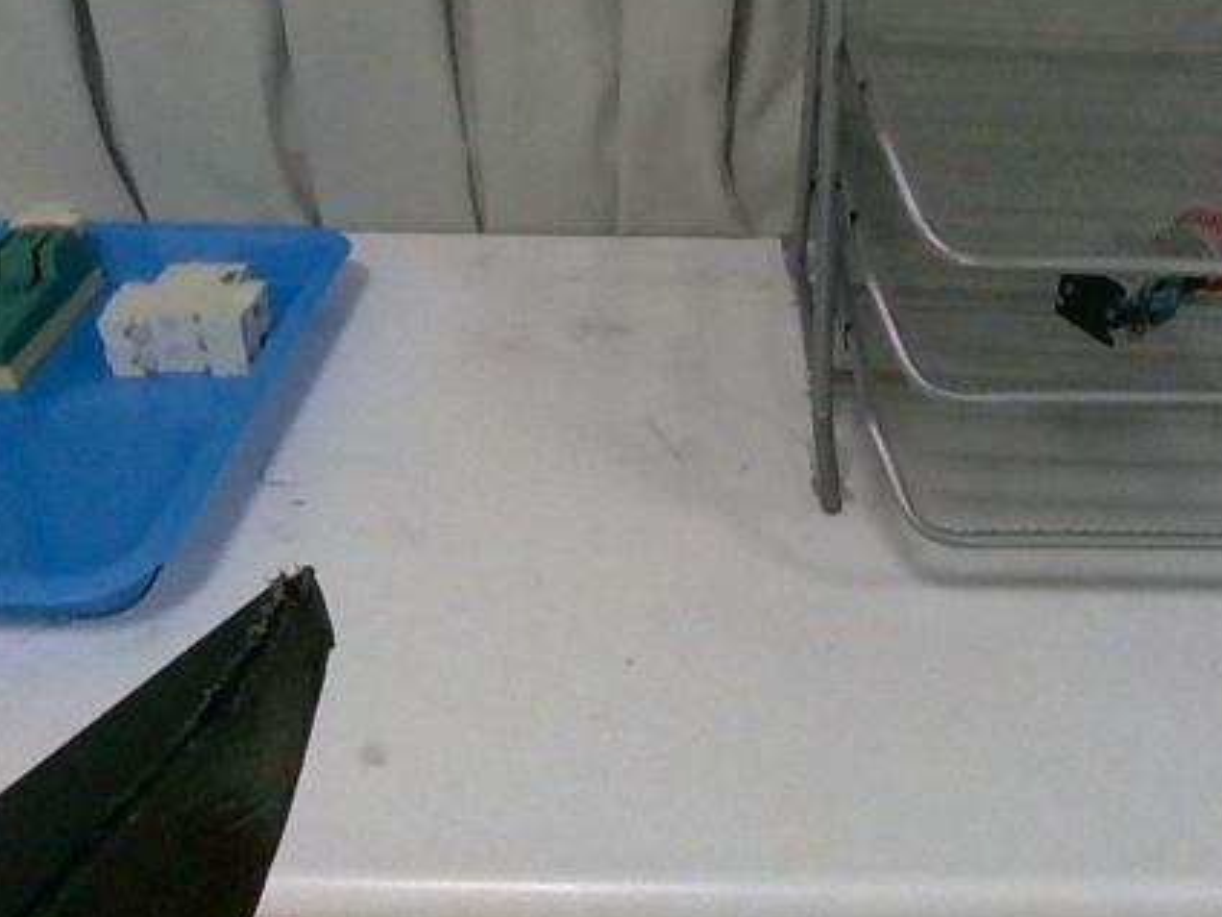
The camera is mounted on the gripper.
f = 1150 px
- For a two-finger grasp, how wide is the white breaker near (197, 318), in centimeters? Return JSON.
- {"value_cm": 8.5}
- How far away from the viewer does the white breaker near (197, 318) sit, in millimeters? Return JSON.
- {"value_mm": 598}
